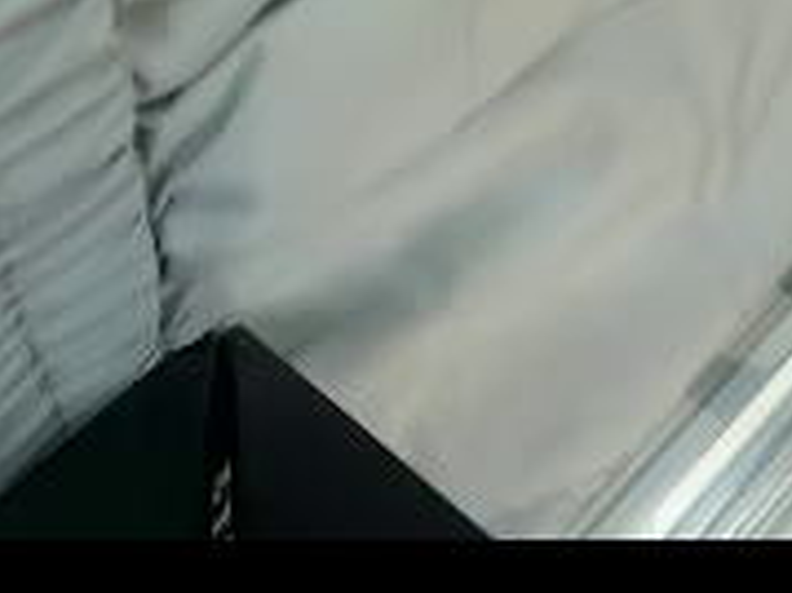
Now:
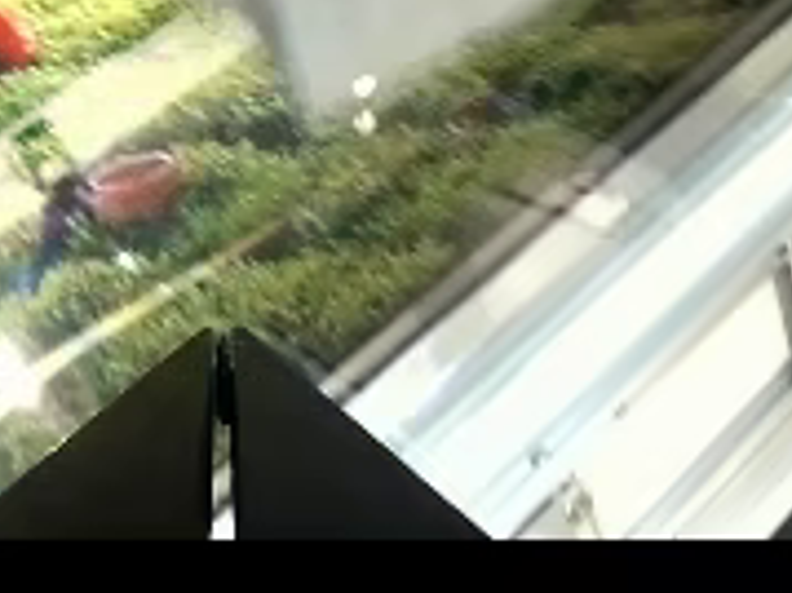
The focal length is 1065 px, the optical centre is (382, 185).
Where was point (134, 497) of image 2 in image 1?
on the gripper
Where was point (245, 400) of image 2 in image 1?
on the gripper
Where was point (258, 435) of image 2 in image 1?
on the gripper
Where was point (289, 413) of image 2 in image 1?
on the gripper
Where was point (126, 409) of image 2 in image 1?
on the gripper
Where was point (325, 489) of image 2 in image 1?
on the gripper
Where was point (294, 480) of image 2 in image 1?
on the gripper
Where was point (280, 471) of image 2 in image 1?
on the gripper
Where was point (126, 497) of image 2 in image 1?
on the gripper
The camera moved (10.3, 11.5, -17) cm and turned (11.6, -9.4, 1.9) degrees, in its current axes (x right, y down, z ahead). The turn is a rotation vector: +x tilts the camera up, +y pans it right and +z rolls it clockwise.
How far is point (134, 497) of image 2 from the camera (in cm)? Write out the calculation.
In image 1: it moves with the camera, so can't triangulate
Depth by eye ≈ 10.6 cm
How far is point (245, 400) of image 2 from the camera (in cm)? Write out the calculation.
In image 1: it moves with the camera, so can't triangulate
Depth by eye ≈ 13.2 cm
